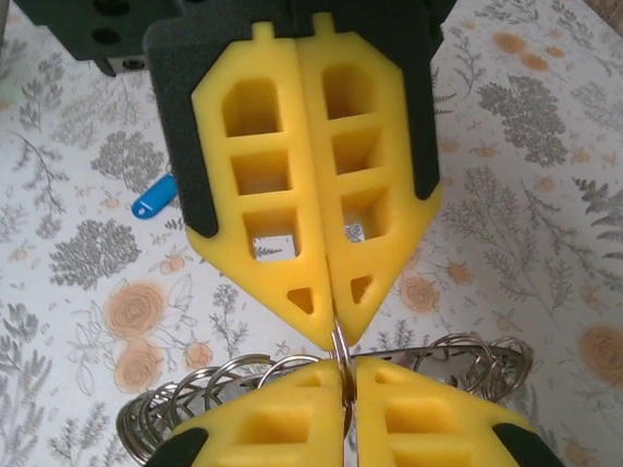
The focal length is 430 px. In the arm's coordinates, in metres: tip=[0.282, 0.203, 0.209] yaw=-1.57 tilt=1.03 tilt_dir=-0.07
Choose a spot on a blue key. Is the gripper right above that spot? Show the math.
Blue key: at (159, 195)
Going straight down, the gripper lands at: (312, 456)
Error right in the picture: about -0.128 m
Error up in the picture: about 0.185 m
Picture right, in the arm's axes = (cos(yaw), sin(yaw)) = (cos(-1.57), sin(-1.57)) = (0.001, -1.000)
Picture up, in the arm's axes = (-sin(yaw), cos(yaw)) = (1.000, 0.001)
Move = error right * picture right + error up * picture up = -0.128 * (0.001, -1.000) + 0.185 * (1.000, 0.001) = (0.185, 0.128) m
Goal = tip + move = (0.282, 0.203) + (0.185, 0.128) = (0.467, 0.331) m
Distance to move = sqrt(0.185^2 + 0.128^2) = 0.225 m
Lined up (within 0.02 m)? 0.225 >= 0.02, so no
